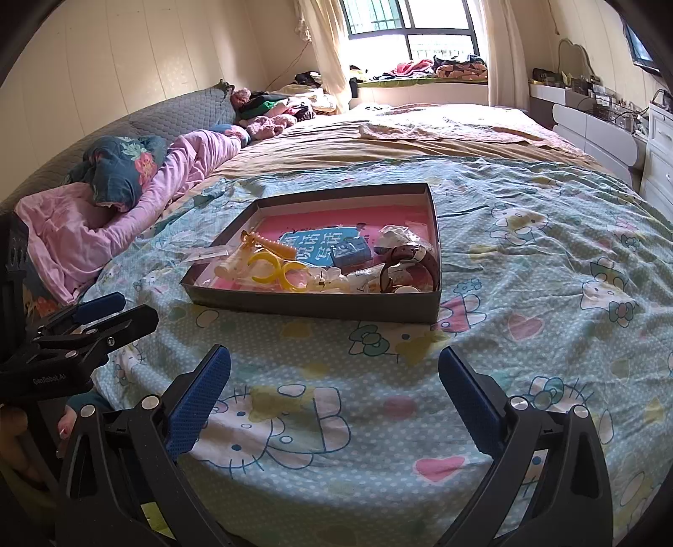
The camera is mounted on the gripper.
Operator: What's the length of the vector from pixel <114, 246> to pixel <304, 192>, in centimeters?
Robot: 57.5 cm
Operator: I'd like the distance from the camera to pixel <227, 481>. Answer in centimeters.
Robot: 12.8 cm
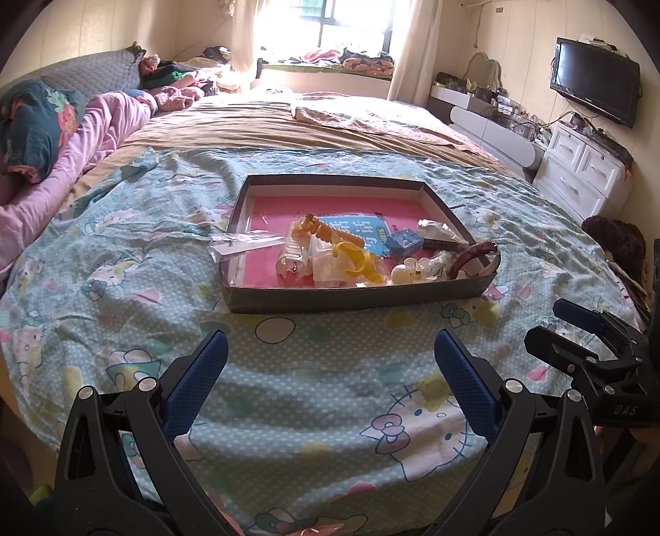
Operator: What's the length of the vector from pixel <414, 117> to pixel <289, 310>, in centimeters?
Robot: 137.2 cm
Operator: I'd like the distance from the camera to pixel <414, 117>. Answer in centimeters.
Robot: 118.3 cm
